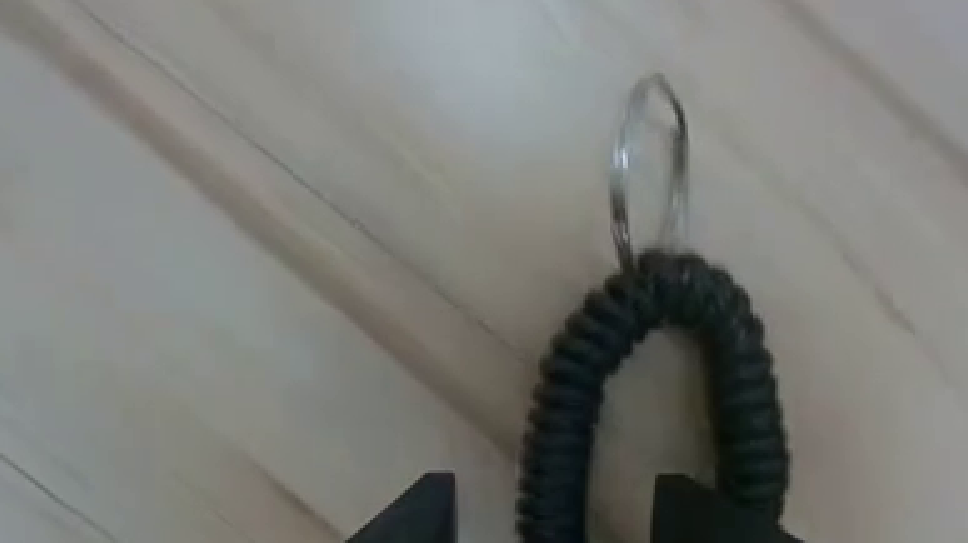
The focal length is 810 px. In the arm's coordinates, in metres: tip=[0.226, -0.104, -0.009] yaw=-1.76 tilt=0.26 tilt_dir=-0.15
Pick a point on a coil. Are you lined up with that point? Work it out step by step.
Coil: pixel (551, 496)
Where the gripper would land: (557, 502)
Error right in the picture ≈ -0.001 m
Error up in the picture ≈ 0.001 m
Picture right, in the arm's axes = (cos(yaw), sin(yaw)) = (cos(-1.76), sin(-1.76)) = (-0.188, -0.982)
Picture up, in the arm's axes = (-sin(yaw), cos(yaw)) = (0.982, -0.188)
Move = error right · picture right + error up · picture up = -0.001 · (-0.188, -0.982) + 0.001 · (0.982, -0.188) = (0.001, 0.001) m
Goal = tip + move = (0.226, -0.104) + (0.001, 0.001) = (0.227, -0.103) m
Length of the move = √(0.001² + 0.001²) = 0.001 m
Lined up (within 0.02 m)? 0.001 < 0.02, so yes
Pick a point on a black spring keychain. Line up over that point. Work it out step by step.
Black spring keychain: pixel (656, 464)
Where the gripper would land: (557, 502)
Error right in the picture ≈ 0.014 m
Error up in the picture ≈ 0.004 m
Picture right, in the arm's axes = (cos(yaw), sin(yaw)) = (cos(-1.76), sin(-1.76)) = (-0.188, -0.982)
Picture up, in the arm's axes = (-sin(yaw), cos(yaw)) = (0.982, -0.188)
Move = error right · picture right + error up · picture up = 0.014 · (-0.188, -0.982) + 0.004 · (0.982, -0.188) = (0.001, -0.014) m
Goal = tip + move = (0.226, -0.104) + (0.001, -0.014) = (0.227, -0.118) m
Length of the move = √(0.001² + (-0.014)²) = 0.014 m
Lined up to begin with (within 0.02 m)? 0.014 < 0.02, so yes
